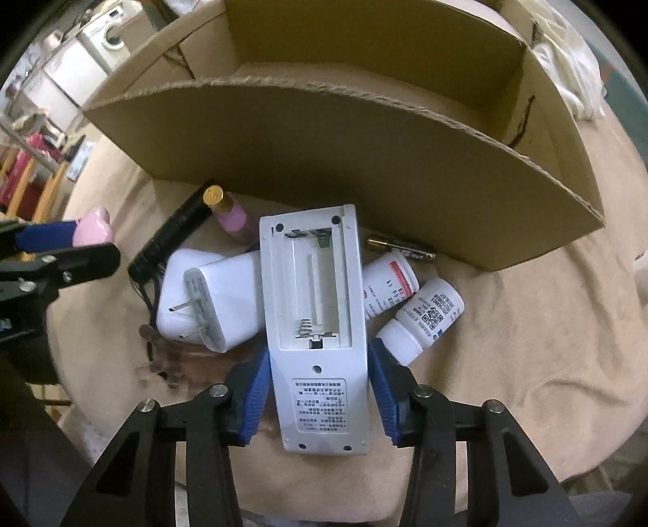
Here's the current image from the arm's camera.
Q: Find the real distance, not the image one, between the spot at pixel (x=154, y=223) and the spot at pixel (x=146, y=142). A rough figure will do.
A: Around 3 inches, point to point.
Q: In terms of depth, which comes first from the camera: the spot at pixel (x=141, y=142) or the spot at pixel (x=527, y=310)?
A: The nearer one is the spot at pixel (x=141, y=142).
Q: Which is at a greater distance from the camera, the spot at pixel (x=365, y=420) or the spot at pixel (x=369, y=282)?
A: The farther one is the spot at pixel (x=369, y=282).
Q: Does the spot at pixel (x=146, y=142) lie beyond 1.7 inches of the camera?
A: yes
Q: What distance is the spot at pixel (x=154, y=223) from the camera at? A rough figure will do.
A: It's roughly 6 inches from the lens.
